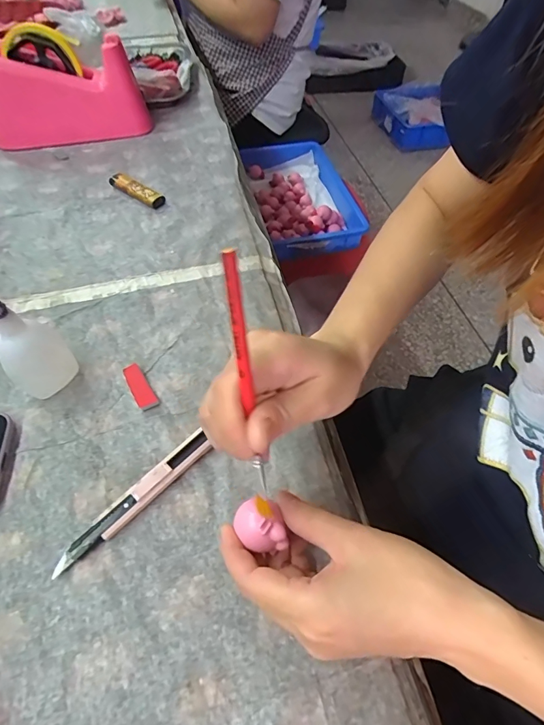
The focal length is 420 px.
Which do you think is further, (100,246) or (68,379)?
(100,246)

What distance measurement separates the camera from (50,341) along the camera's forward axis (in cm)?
30.9

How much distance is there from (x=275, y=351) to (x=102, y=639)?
191 millimetres

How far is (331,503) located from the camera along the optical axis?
278 mm

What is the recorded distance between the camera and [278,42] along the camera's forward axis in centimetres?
91.7

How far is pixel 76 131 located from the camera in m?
0.54

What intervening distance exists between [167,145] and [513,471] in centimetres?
54.5

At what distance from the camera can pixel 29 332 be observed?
0.29 m

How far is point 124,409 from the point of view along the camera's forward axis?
323 mm

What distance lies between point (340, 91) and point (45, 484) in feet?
8.32

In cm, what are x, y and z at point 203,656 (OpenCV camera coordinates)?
(-3.7, 16.1, 22.8)

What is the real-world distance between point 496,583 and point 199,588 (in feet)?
0.76

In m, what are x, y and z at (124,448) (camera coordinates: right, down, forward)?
(-0.108, 0.063, 0.303)

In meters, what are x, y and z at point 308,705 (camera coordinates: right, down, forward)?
(0.019, 0.178, 0.215)

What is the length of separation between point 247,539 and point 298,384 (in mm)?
92

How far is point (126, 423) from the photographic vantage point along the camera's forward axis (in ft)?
1.03

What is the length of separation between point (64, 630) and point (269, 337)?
20.6cm

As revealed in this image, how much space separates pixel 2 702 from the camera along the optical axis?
0.22 metres

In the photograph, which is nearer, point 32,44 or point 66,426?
point 66,426

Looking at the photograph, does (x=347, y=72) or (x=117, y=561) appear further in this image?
(x=347, y=72)

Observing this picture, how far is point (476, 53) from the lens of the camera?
26.5cm

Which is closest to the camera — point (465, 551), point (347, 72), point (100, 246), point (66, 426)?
point (66, 426)

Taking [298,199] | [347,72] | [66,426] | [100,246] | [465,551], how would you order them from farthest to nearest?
1. [347,72]
2. [298,199]
3. [100,246]
4. [465,551]
5. [66,426]
